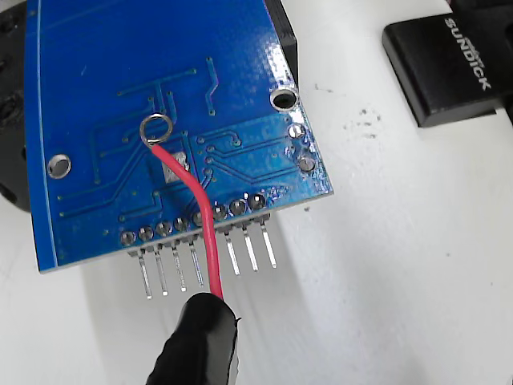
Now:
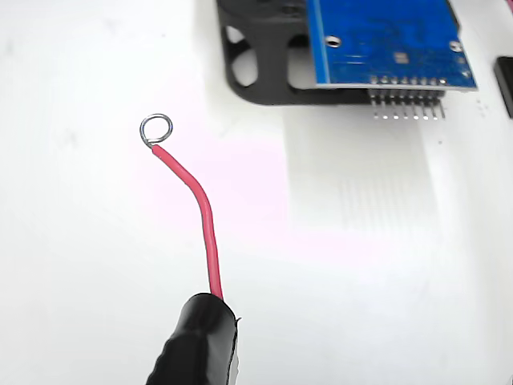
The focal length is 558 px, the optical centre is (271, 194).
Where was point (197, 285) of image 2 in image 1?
out of view
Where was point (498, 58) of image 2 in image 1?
[386, 27]
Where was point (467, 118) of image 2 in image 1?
[349, 154]
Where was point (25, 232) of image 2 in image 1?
out of view
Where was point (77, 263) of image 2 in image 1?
out of view
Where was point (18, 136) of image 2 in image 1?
out of view
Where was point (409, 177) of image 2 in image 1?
[266, 297]
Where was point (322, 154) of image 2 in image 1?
[132, 287]
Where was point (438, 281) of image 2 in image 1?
out of view
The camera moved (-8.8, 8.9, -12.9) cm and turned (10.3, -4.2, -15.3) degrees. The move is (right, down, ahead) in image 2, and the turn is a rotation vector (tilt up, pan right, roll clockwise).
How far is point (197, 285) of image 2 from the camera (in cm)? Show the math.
In image 1: out of view, so can't triangulate
Estimated depth: about 30.3 cm
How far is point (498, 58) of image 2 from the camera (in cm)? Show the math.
In image 1: (386, 27)
Lens distortion: too large to triangulate
Estimated depth: about 38.2 cm
